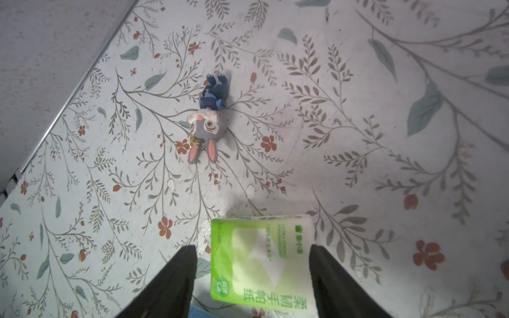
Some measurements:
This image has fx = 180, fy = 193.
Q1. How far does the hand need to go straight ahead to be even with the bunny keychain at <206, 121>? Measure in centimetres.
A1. 8.0 cm.

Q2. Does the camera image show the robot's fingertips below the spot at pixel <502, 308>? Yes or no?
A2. No.

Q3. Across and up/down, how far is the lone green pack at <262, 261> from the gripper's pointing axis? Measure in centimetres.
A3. To line the gripper up with the lone green pack at <262, 261> in its own frame, it should move 0.6 cm to the right and 2.1 cm down.

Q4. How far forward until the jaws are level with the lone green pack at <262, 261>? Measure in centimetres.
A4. 1.2 cm ahead.

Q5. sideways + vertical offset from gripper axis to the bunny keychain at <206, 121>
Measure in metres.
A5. To center the bunny keychain at <206, 121> on the tool axis, the gripper moves 0.039 m to the left and 0.046 m up.

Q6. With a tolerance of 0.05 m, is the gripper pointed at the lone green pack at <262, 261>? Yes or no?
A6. Yes.

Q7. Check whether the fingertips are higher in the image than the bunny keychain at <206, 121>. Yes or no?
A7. No.

